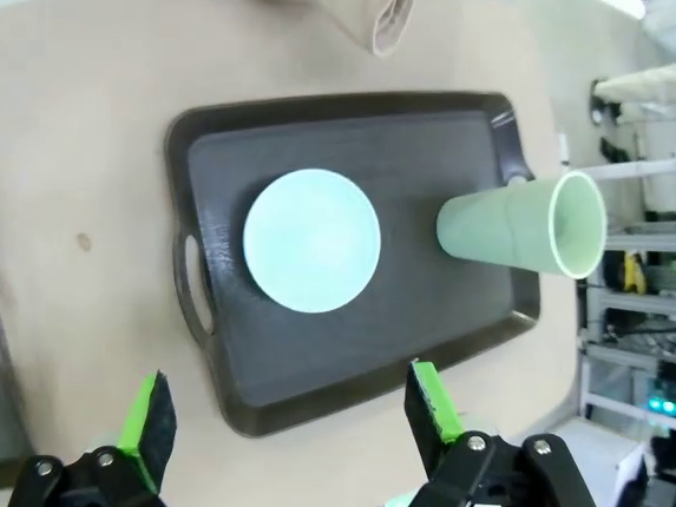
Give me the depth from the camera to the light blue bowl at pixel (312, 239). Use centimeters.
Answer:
33.7cm
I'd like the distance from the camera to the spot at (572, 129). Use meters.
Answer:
1.863m
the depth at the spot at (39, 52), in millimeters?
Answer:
286mm
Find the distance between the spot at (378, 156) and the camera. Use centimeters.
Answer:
42.2cm
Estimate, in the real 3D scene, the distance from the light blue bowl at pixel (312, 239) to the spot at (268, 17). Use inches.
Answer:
9.1in
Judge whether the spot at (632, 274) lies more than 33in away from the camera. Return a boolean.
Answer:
true
